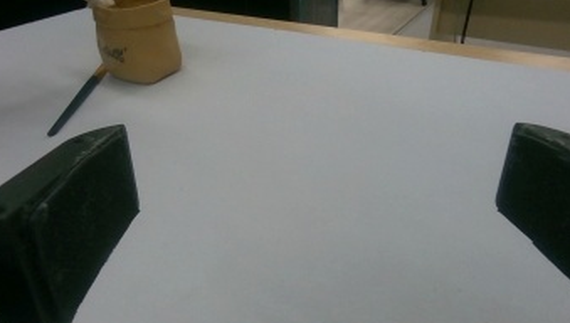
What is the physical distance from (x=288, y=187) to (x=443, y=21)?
1.495 m

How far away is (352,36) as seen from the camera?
525 millimetres

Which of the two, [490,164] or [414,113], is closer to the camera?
[490,164]

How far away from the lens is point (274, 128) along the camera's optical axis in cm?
29.7

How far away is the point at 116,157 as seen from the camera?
82 millimetres

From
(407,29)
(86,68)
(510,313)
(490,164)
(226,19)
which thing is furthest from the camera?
(407,29)

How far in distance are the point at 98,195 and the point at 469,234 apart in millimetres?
187

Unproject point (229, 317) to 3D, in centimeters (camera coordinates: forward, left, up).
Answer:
(16.9, 2.5, -7.1)

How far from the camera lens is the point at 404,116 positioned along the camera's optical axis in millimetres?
299

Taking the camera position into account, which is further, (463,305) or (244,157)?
(244,157)

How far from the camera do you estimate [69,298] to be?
0.219ft

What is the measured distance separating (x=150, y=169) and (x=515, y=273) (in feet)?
0.753

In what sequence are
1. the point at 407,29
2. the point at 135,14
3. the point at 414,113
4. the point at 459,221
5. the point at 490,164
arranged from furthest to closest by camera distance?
the point at 407,29 > the point at 135,14 > the point at 414,113 > the point at 490,164 > the point at 459,221

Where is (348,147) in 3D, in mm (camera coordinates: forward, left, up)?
(271, -47, 11)

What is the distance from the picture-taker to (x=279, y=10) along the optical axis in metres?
1.601

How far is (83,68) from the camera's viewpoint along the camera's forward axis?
426 mm

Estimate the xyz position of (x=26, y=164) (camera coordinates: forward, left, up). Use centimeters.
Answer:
(27.5, 19.4, -0.2)

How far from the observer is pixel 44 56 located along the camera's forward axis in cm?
46.5

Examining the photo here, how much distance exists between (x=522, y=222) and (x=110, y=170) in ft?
0.297

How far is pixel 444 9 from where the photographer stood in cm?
142.2

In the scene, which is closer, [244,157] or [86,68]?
[244,157]

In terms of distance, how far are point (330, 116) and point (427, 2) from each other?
3338 mm

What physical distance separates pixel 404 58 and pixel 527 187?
353mm
